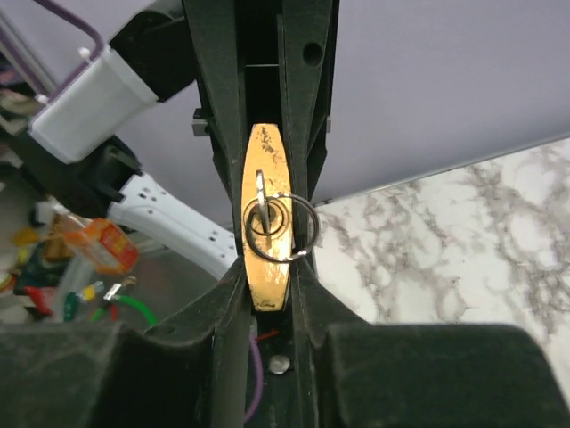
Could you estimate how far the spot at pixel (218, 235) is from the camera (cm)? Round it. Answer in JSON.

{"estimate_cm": 48}

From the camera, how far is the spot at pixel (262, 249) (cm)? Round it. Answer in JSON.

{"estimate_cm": 12}

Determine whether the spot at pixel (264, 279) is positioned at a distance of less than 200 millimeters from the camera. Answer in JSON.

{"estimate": true}

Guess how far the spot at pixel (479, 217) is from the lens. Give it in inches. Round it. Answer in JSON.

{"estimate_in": 24}

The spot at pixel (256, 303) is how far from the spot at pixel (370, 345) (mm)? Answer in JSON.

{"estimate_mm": 88}

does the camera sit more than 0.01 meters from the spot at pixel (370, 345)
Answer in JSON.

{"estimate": true}

